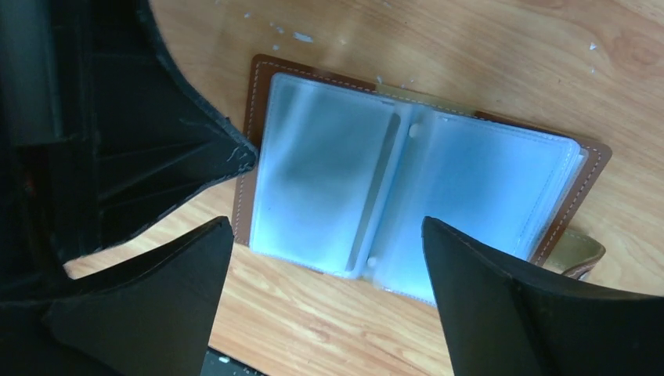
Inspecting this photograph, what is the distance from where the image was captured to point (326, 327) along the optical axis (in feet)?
0.686

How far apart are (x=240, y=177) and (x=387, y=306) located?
11.1 cm

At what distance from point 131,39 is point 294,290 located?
0.160 m

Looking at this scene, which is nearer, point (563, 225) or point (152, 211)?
point (152, 211)

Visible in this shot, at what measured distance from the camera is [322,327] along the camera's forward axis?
21.0cm

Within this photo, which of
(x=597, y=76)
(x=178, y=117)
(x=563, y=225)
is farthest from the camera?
(x=563, y=225)

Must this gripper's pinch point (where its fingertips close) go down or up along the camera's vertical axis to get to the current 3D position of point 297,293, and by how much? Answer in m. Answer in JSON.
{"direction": "down", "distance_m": 0.047}

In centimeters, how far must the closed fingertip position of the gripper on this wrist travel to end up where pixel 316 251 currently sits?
3.1

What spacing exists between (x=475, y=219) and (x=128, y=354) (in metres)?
0.137

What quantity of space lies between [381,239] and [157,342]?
0.354 feet

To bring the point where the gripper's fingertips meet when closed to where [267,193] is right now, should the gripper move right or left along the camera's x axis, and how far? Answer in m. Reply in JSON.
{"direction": "left", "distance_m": 0.026}

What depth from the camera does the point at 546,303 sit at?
64 mm

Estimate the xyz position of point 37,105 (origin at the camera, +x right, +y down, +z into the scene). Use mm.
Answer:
(-53, -15, 61)

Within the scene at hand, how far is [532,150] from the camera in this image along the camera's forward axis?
13.6 centimetres

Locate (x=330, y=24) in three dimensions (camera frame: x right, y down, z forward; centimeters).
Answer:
(0.1, -6.9, 14.2)

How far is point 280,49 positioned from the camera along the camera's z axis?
15.0 cm

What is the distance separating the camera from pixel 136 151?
0.106 metres

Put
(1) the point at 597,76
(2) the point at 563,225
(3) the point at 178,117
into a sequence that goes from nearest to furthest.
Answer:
(3) the point at 178,117
(1) the point at 597,76
(2) the point at 563,225

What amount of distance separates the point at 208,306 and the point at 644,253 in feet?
0.641

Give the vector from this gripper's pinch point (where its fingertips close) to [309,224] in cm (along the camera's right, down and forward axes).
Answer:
(-0.4, 0.2, 2.3)

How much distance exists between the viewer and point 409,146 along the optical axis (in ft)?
0.484

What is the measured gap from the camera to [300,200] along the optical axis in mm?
169

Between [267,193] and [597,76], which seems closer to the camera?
[597,76]

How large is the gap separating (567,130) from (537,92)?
2.2 cm

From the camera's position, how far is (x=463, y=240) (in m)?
0.111

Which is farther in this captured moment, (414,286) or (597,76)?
(414,286)

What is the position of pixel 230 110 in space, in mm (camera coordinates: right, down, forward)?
(-48, -37, 165)
